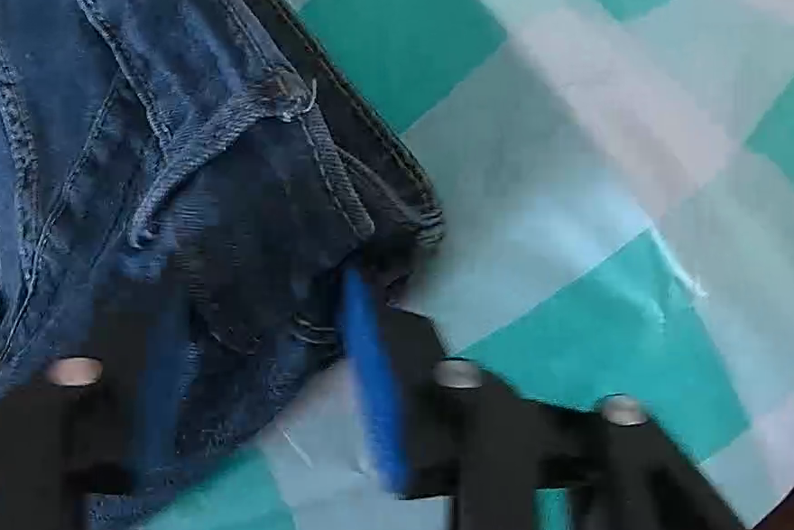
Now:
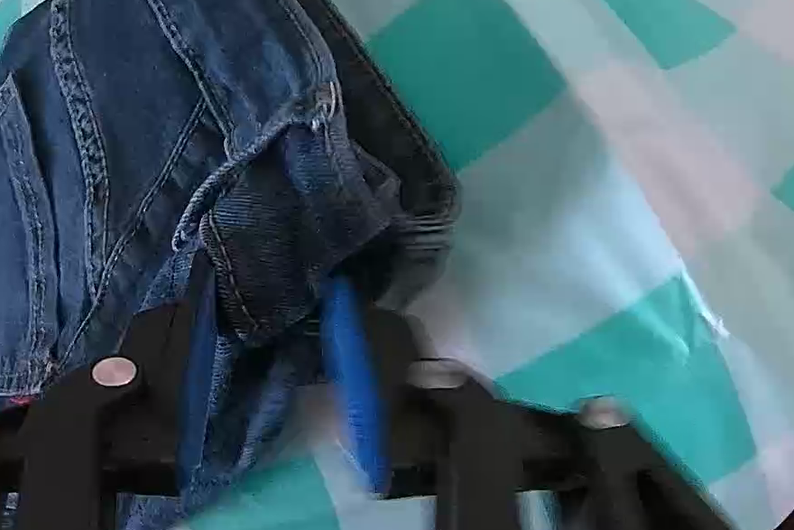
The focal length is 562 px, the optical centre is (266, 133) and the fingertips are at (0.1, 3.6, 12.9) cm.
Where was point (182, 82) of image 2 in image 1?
[99, 55]
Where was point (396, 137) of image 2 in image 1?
[334, 107]
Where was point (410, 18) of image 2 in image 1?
out of view
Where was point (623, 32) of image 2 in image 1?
out of view
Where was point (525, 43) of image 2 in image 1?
out of view
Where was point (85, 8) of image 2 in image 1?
out of view
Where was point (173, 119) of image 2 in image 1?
[92, 93]
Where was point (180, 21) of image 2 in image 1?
out of view
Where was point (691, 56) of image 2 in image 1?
[651, 7]
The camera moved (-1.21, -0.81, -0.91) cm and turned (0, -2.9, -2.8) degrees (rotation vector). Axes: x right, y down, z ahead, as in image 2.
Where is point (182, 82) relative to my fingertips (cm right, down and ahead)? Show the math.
Match in image 1: (99, 55)
Lens distortion: too large to triangulate
Depth: about 15.8 cm
Right of the camera = (x - centre x) * depth / focal length = (182 - 266) * 15.8 / 562 = -2.4 cm
Down from the camera = (y - centre y) * depth / focal length = (82 - 133) * 15.8 / 562 = -1.4 cm
Offset = (right, down, depth) - fingertips = (-2.4, -1.4, 15.8) - (0.1, 3.6, 12.9) = (-2.5, -5.0, 2.9) cm
Between the fingers? no
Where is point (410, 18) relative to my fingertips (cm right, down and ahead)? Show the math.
Match in image 1: out of view, so can't triangulate
Depth: about 17.2 cm
Right of the camera: about 4.6 cm
Down from the camera: about -3.7 cm
Offset = (right, down, depth) - fingertips = (4.6, -3.7, 17.2) - (0.1, 3.6, 12.9) = (4.5, -7.3, 4.3) cm
Between the fingers? no
